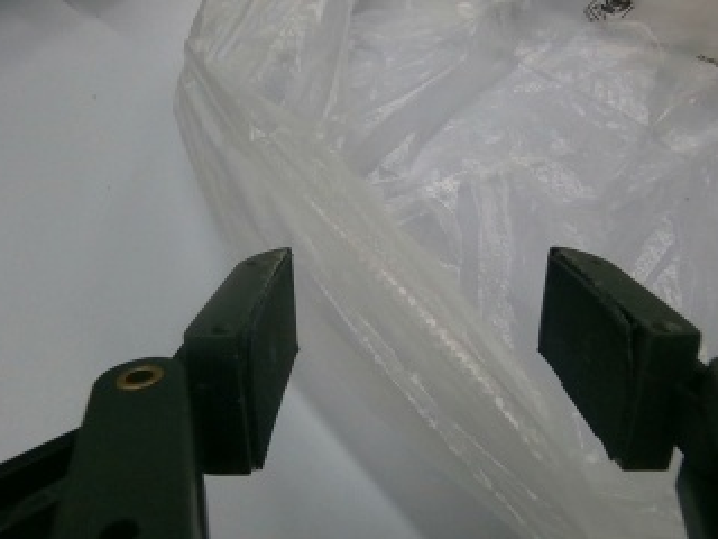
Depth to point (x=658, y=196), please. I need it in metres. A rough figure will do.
Approx. 0.16 m
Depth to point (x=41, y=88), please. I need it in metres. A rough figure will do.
Approx. 0.29 m
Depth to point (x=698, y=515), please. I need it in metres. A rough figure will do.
Approx. 0.06 m
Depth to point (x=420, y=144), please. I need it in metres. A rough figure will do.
Approx. 0.20 m
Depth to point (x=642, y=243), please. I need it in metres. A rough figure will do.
Approx. 0.16 m
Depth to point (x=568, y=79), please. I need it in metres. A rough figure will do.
Approx. 0.20 m
